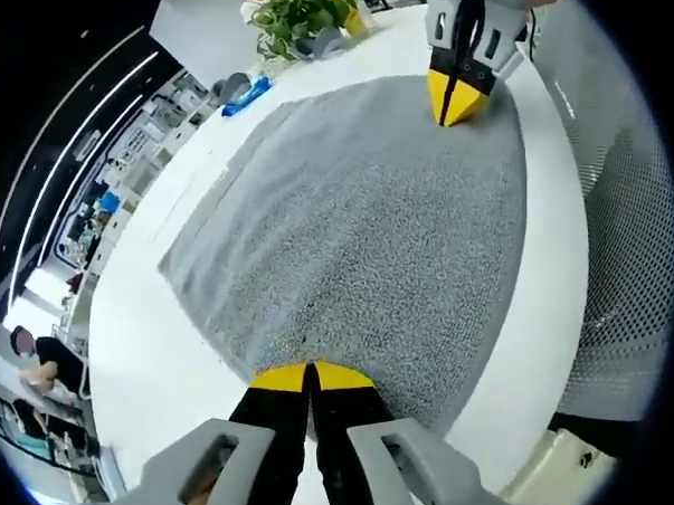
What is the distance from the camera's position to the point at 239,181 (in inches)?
10.61

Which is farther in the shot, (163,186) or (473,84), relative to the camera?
(163,186)

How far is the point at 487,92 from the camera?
117mm

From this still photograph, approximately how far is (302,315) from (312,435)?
2.84 inches

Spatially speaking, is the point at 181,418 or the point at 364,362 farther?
the point at 181,418

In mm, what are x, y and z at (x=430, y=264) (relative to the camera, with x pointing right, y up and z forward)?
(51, -6, 122)

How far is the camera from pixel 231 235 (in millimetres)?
215

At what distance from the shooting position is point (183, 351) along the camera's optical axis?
171 mm

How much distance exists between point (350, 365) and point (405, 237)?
7.8 centimetres

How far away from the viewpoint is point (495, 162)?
5.12 inches

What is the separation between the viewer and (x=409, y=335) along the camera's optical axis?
10.9 cm

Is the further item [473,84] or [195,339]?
[195,339]

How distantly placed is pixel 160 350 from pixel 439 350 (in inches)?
10.37

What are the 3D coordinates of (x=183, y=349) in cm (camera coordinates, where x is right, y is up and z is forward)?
(-14.1, -9.0, 17.2)

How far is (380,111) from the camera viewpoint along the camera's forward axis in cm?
21.1

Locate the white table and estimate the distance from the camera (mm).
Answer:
(161, 353), 185 mm

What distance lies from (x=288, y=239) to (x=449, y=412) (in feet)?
0.504

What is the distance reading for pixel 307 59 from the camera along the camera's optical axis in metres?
0.525
